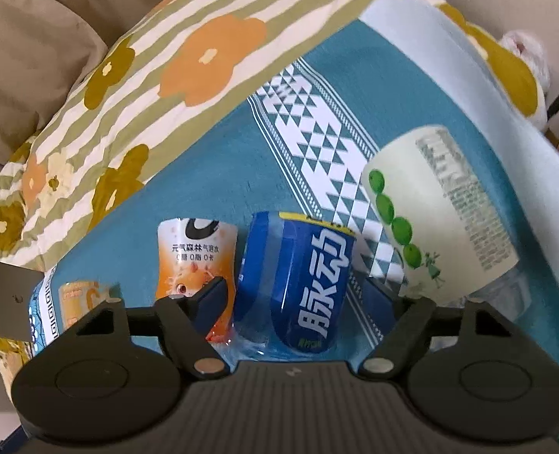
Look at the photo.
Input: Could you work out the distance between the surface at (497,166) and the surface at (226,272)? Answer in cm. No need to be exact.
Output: Approximately 19 cm.
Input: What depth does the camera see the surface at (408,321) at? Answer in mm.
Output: Approximately 76 mm.
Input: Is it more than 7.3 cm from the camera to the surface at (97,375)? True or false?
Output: False.
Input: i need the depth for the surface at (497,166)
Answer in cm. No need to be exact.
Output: Approximately 15 cm.
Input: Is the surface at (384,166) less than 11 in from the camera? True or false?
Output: True.
